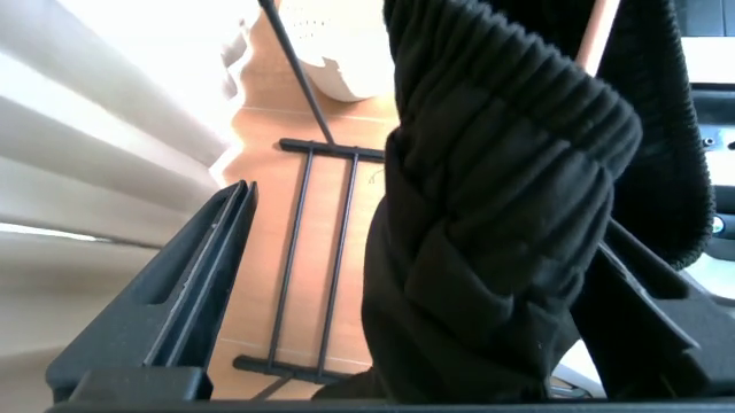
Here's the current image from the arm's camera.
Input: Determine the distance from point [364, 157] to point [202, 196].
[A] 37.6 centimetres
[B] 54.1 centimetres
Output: [B] 54.1 centimetres
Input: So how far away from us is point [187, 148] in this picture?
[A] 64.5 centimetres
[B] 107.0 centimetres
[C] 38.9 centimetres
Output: [B] 107.0 centimetres
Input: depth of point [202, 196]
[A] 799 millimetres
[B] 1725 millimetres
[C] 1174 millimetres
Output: [C] 1174 millimetres
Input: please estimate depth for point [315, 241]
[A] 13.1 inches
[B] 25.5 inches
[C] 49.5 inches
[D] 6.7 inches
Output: [C] 49.5 inches
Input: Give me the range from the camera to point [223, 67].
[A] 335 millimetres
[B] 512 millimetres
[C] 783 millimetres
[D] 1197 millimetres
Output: [D] 1197 millimetres
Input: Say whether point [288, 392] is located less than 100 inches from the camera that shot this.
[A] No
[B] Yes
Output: [B] Yes
